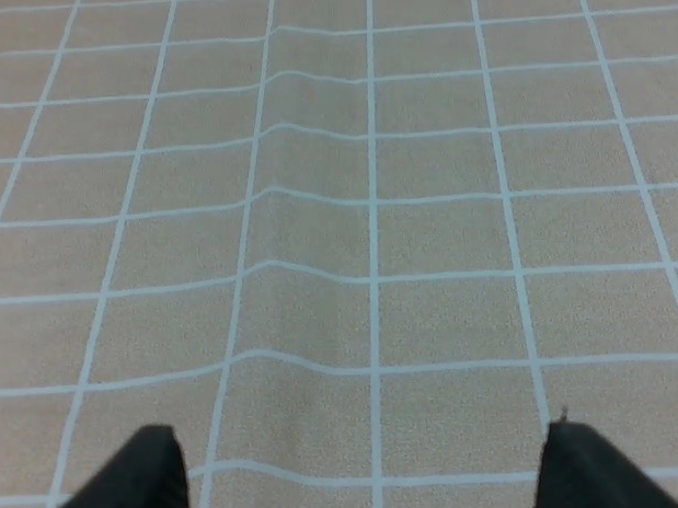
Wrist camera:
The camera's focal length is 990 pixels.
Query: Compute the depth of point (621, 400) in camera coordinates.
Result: 28.6 cm
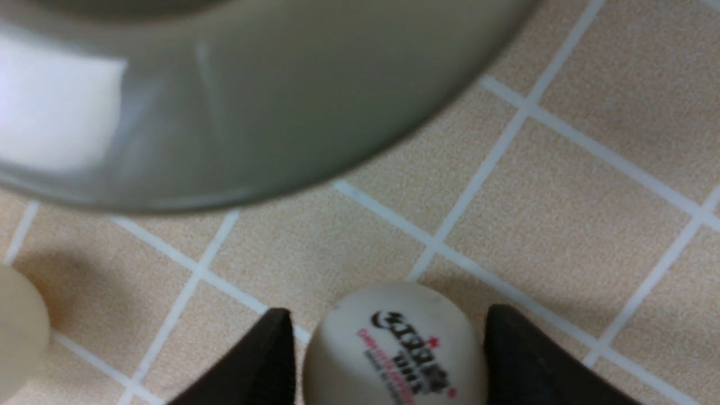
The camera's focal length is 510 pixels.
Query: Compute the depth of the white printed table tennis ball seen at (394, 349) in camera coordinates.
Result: 9.7 cm
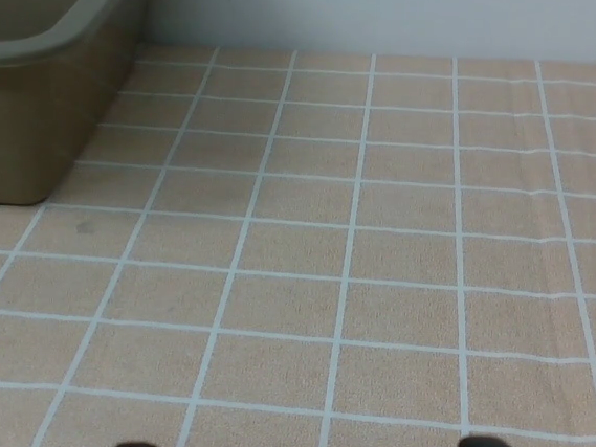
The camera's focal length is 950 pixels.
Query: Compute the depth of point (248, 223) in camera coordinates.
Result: 43.1 cm
